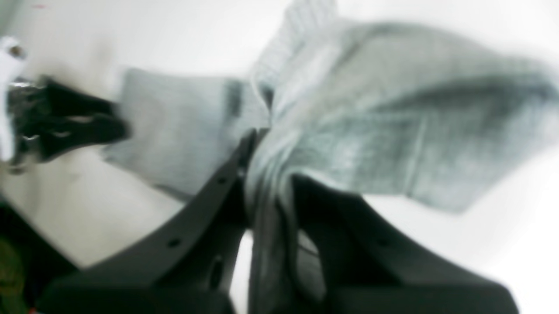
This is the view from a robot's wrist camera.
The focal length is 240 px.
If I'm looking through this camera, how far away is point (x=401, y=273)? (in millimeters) 48 millimeters.
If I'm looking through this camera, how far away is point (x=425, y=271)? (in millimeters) 48 millimeters.
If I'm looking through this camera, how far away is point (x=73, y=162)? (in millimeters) 343 millimeters.
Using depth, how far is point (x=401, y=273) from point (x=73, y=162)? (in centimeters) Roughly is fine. Looks like 44 centimeters.
